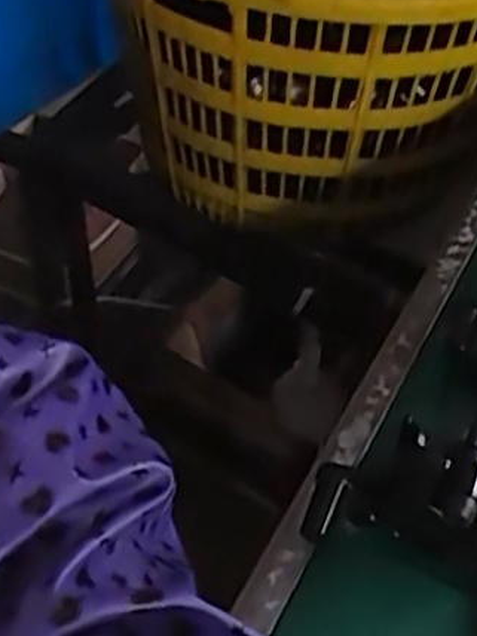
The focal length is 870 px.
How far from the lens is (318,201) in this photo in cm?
83.4

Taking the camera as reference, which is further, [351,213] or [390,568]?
[351,213]

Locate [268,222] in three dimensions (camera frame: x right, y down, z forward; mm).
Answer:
(30, -96, 868)

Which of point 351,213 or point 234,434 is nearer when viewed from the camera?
point 351,213

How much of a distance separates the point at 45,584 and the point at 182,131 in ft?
2.04

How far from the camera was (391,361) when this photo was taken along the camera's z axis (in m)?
0.47

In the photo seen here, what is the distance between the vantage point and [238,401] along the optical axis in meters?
1.19

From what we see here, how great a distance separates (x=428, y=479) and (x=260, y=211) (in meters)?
0.53

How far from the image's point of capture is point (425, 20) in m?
0.65

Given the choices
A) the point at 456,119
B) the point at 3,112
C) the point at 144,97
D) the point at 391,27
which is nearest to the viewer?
the point at 391,27

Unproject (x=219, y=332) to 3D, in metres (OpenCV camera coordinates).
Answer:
(-0.029, 0.021, 1.325)

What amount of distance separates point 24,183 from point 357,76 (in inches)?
20.89

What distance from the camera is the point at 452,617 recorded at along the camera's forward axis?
1.226 ft

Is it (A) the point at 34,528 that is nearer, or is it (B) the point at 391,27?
(A) the point at 34,528

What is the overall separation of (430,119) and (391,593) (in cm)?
50.0

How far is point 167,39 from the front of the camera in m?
0.77

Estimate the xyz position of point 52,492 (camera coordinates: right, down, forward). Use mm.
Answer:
(-63, 59, 301)

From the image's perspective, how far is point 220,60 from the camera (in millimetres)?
742

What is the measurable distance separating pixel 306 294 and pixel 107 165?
299 millimetres

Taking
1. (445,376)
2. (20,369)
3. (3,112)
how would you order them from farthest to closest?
1. (3,112)
2. (445,376)
3. (20,369)

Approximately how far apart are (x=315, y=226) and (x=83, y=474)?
574mm

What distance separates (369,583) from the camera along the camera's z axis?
38.4cm

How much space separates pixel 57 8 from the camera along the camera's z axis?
1058mm
